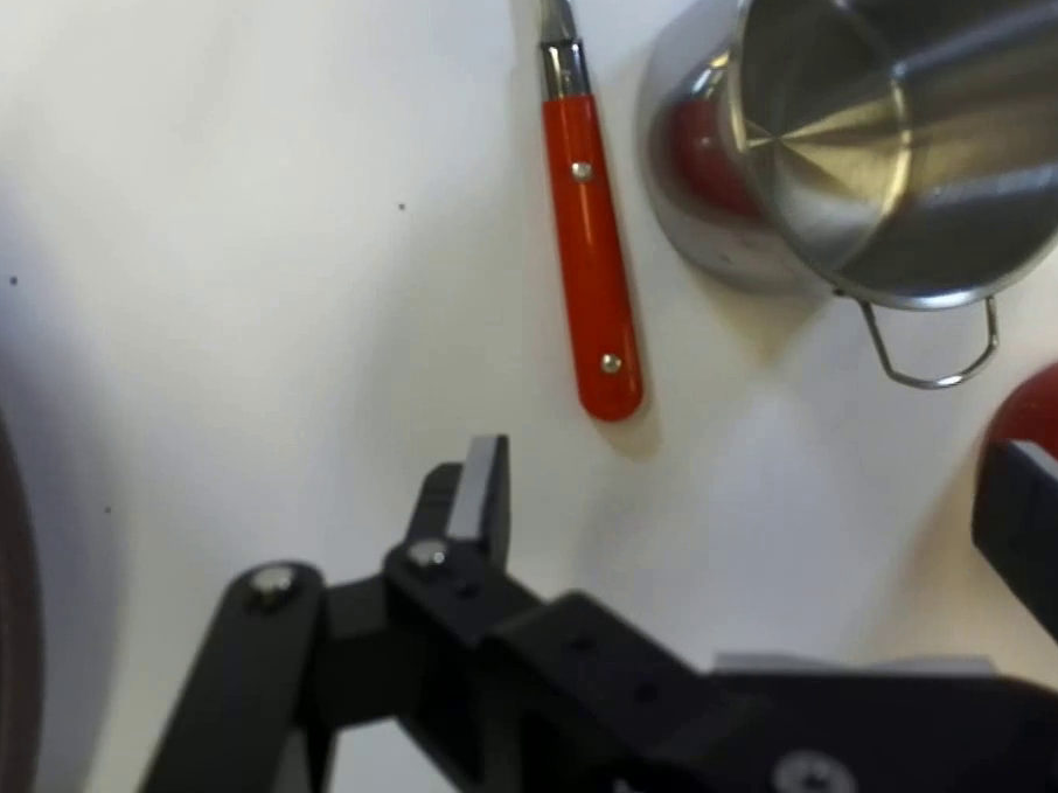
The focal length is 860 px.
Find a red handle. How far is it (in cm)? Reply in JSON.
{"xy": [592, 257], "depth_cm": 22.4}
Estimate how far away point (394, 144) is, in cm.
21.9
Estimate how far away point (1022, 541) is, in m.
0.14
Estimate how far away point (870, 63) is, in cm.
24.4
